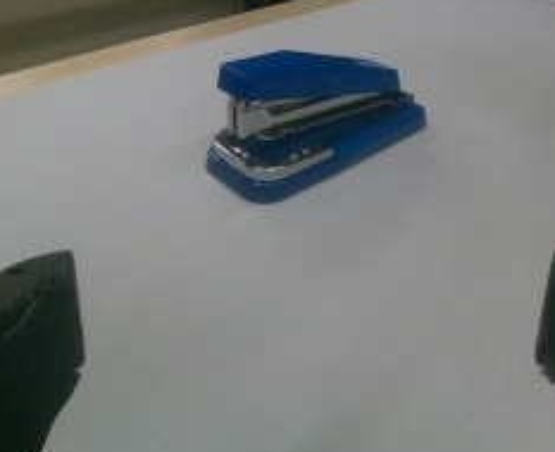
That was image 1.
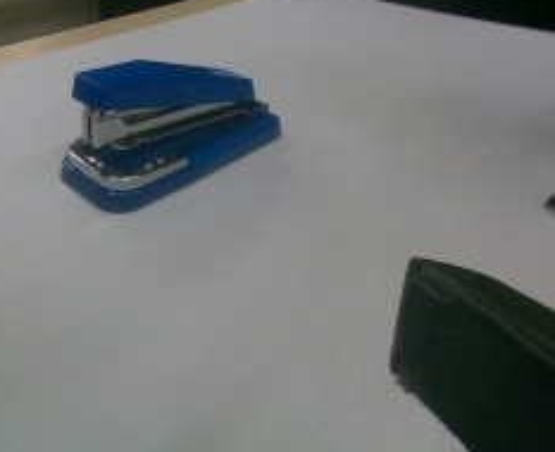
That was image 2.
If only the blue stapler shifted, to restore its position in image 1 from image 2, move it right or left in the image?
right

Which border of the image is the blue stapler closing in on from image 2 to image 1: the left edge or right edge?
right edge

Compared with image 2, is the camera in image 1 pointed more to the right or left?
left

